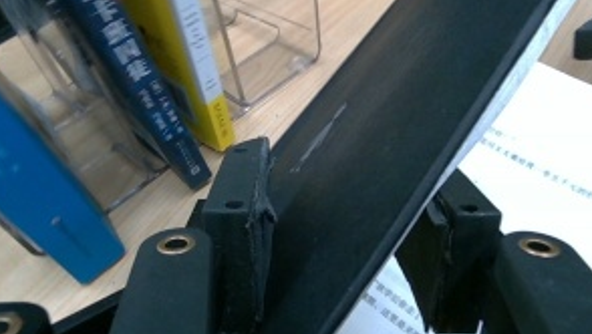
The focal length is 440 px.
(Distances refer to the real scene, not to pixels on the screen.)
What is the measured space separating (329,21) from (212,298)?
13.95 inches

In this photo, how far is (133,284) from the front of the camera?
0.210 feet

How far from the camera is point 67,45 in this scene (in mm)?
229

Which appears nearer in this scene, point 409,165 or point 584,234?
point 409,165

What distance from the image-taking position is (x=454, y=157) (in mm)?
70

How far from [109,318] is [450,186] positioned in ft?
0.22

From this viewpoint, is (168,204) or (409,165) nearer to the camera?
(409,165)

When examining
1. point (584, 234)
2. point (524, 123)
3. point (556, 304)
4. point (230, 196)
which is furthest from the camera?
point (524, 123)

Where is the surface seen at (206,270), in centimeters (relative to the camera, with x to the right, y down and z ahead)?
(-1.4, 1.6, 6.7)

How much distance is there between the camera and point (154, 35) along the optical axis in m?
0.24

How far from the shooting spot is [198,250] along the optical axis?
72mm

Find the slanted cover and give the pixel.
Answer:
(401, 107)

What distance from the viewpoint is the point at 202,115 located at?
265mm

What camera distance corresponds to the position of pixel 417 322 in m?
0.20

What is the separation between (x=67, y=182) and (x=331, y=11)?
0.914 ft

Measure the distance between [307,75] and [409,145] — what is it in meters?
0.26

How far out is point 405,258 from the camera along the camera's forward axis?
0.10 m

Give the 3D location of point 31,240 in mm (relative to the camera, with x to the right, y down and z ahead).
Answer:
(-119, 33, 196)
